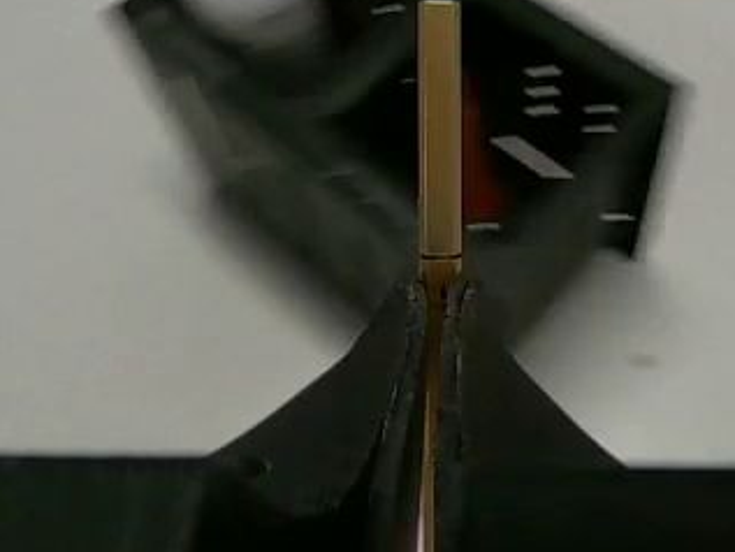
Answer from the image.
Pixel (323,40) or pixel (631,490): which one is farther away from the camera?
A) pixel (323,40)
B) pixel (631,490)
A
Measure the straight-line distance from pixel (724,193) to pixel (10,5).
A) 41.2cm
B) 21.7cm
A
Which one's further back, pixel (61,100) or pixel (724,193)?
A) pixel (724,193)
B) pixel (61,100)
B
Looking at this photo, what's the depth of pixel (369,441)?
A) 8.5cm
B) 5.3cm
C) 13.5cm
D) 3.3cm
A
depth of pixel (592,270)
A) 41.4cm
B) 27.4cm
A
